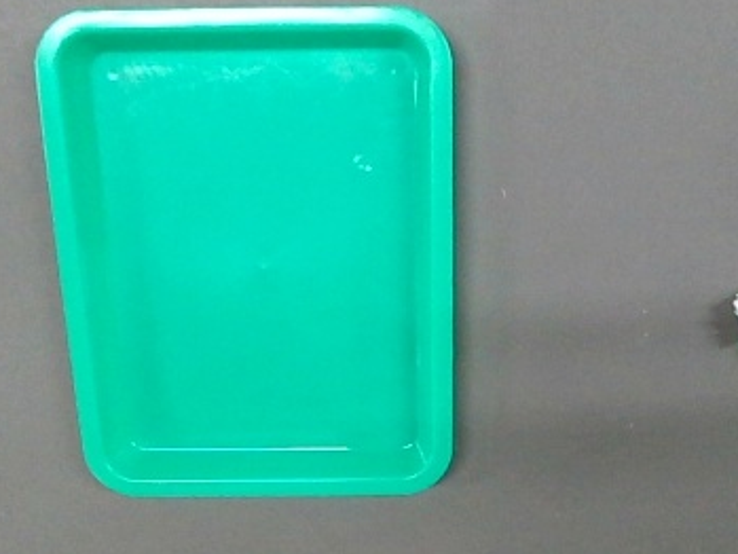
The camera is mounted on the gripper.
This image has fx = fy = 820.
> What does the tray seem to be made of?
It seems to be made of plastic.
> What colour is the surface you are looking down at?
Dark grey
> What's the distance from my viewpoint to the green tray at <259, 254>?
58.3 centimetres
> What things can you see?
A green tray on a grey surface, and a small whitish object at the right edge
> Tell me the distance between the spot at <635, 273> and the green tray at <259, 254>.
26.5 centimetres
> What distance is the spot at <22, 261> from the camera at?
59.6 centimetres
